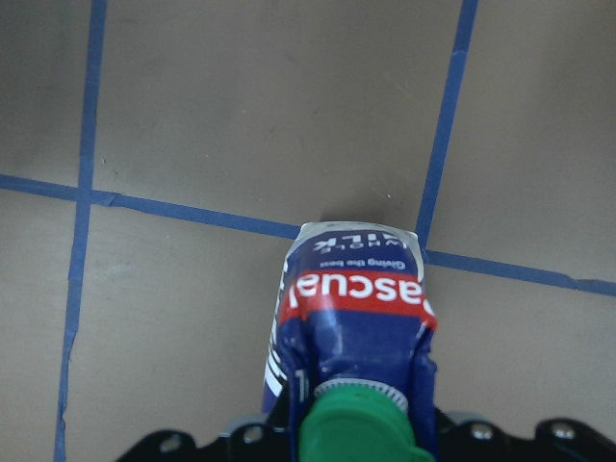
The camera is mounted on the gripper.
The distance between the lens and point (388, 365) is 12.2 cm.
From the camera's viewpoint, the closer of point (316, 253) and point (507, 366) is point (316, 253).
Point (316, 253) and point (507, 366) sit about 23.4 cm from each other.
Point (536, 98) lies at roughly 29.2 cm from the camera.
